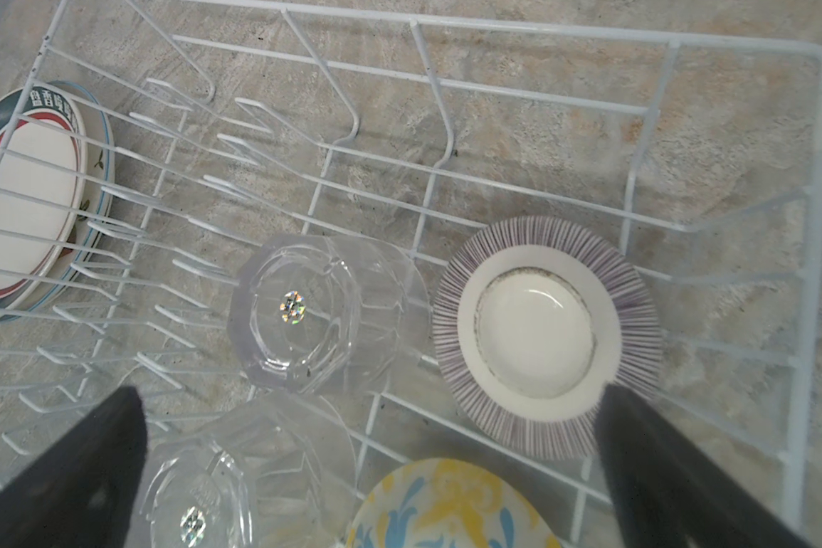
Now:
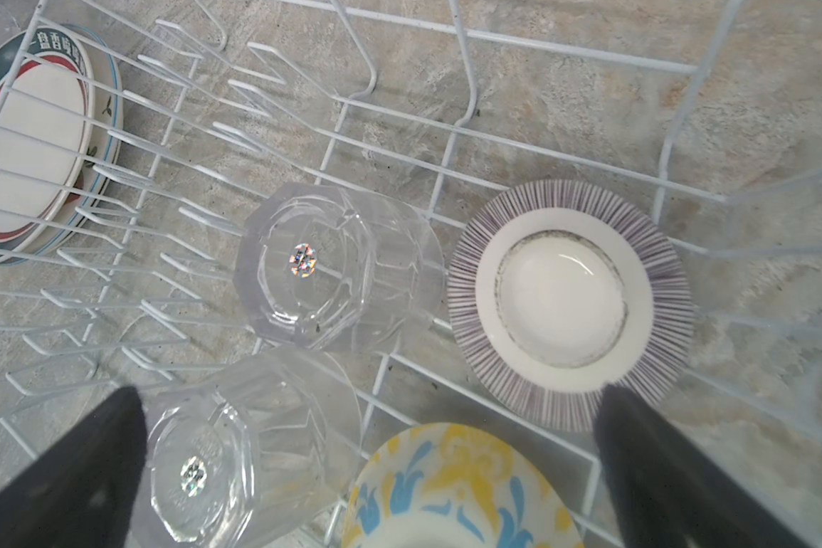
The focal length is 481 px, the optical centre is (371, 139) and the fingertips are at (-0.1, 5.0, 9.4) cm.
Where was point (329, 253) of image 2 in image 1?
[317, 299]
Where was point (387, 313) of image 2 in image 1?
[375, 353]
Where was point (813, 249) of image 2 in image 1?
[769, 271]
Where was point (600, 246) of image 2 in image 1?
[568, 280]
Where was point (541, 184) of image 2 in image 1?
[514, 222]
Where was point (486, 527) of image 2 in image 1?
out of view
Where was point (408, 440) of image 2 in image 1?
[401, 477]
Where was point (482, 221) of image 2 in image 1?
[461, 260]
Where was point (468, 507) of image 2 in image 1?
[460, 541]
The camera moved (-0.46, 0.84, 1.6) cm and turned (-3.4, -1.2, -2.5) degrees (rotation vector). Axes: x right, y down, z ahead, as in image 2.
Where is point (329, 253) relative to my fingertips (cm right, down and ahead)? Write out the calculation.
Same point in image 1: (317, 299)
Lens distortion: small, but non-square pixels can throw off triangulation
Estimated depth ≈ 20.5 cm
Right of the camera ≈ -1.8 cm
Down from the camera ≈ 4.5 cm
From the fingertips = (right, down, depth) - fingertips = (-1.8, 4.5, 20.5) - (-0.1, 5.0, 9.4) = (-1.7, -0.5, 11.1) cm
Between the fingers? no
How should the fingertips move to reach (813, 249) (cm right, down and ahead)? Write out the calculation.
Same point in image 1: (769, 271)
Lens distortion: small
With the camera's turn undone = (769, 271) rotated by (3.4, 1.2, 2.5) degrees = (774, 260)
Shift in x = 774 - 813 = -39 px
Pixels from centre = 774 - 371 = 403 px
Depth = (focal length * move right - pixels from centre * move ahead) / shift = (481 * (-0.46) - 403 * 1.6) / (-39) = (-221.26 - 644.8) / (-39) = -866.06 / (-39) = 22.2 cm
Right of the camera ≈ 20.6 cm
Down from the camera ≈ 4.7 cm
From the fingertips = (right, down, depth) - fingertips = (20.6, 4.7, 22.2) - (-0.1, 5.0, 9.4) = (20.7, -0.3, 12.8) cm
Between the fingers? no
